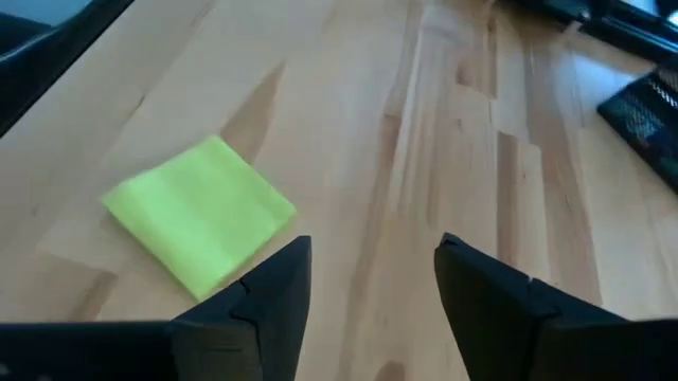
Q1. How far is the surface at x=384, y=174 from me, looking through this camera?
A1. Approximately 0.251 meters

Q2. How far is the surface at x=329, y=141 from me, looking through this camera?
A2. Approximately 0.253 meters

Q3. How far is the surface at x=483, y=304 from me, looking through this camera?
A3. Approximately 0.077 meters

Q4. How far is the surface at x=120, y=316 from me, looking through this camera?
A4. Approximately 0.171 meters

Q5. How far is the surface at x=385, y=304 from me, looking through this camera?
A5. Approximately 0.208 meters

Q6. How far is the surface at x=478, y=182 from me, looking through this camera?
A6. Approximately 0.271 meters

